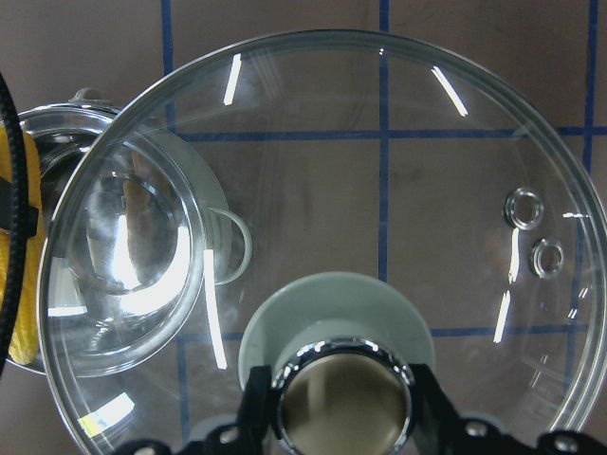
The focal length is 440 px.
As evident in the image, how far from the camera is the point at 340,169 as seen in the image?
1.663ft

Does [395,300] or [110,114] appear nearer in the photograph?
[395,300]

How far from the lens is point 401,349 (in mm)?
157

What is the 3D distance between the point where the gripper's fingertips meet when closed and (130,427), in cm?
13.2

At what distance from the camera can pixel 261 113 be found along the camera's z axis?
1.590 feet

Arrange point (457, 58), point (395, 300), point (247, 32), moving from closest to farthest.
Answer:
point (395, 300), point (457, 58), point (247, 32)

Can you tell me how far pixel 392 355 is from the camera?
13.8cm

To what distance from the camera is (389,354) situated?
138 millimetres

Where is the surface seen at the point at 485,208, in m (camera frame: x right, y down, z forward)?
(0.204, -0.019, 0.509)

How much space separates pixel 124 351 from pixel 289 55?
300 mm

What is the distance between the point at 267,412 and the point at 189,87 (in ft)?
0.466

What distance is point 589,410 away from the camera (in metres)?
0.194

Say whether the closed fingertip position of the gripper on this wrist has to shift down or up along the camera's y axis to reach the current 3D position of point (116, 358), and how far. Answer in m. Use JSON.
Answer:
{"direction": "down", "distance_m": 0.054}

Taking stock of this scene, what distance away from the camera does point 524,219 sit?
48.0cm

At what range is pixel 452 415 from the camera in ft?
0.392

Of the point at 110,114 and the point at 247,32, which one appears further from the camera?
the point at 247,32

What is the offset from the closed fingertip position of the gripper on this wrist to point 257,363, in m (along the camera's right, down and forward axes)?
(-0.030, -0.009, 0.001)

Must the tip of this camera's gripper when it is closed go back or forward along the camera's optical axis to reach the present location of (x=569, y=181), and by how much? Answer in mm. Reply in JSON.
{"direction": "forward", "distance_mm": 32}

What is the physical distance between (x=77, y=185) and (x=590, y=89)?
0.544m

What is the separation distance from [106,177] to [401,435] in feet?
0.508

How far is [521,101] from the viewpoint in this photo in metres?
0.190

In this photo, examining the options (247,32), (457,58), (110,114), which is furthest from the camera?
(247,32)

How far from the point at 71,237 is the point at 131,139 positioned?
52 mm

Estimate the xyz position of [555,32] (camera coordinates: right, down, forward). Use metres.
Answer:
(0.278, -0.217, 0.493)

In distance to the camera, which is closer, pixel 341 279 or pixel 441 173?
pixel 341 279

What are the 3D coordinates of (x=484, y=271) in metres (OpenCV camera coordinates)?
(0.208, 0.056, 0.521)

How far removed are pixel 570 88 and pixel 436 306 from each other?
0.295m
